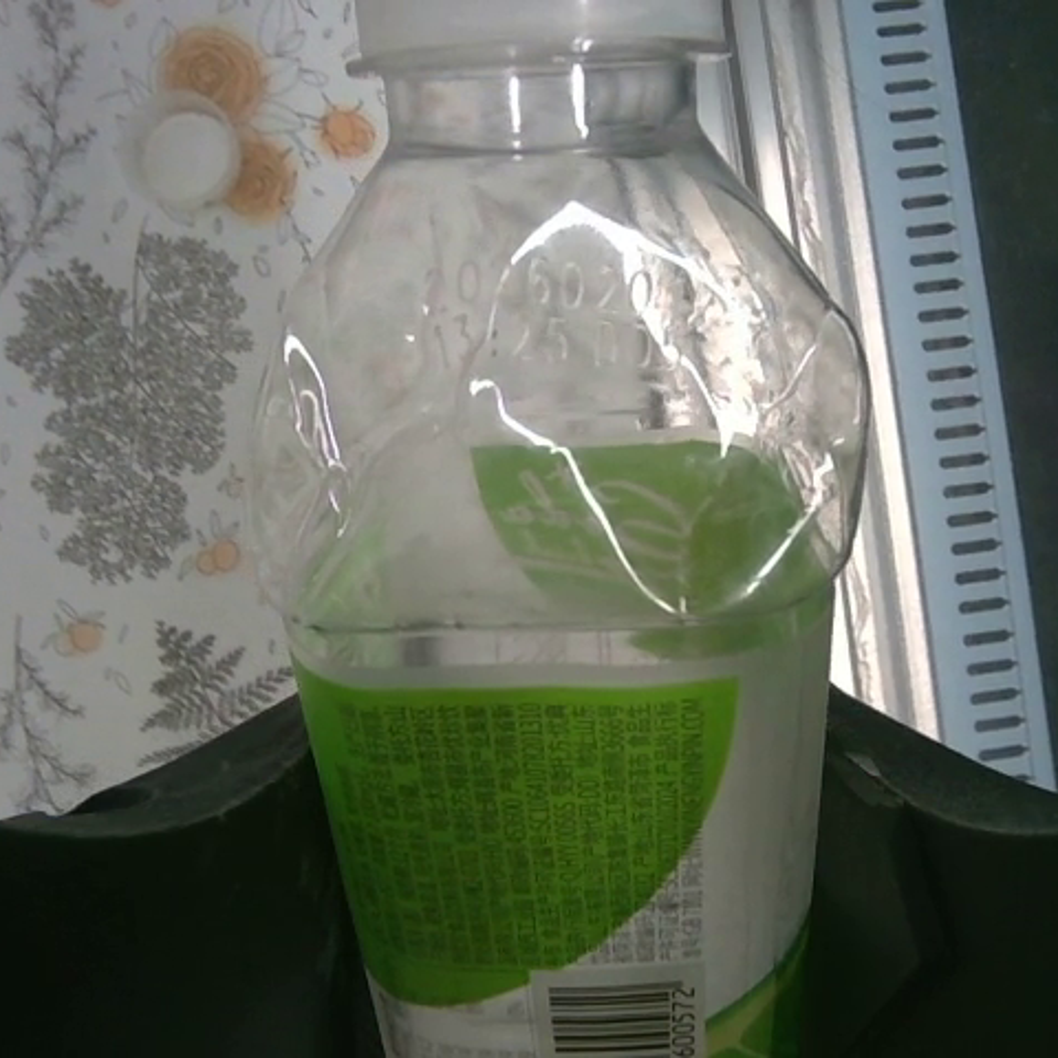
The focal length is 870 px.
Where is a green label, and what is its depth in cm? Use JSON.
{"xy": [508, 821], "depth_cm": 7.5}
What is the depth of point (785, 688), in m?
0.076
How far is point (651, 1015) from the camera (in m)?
0.081
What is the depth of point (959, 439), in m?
0.324
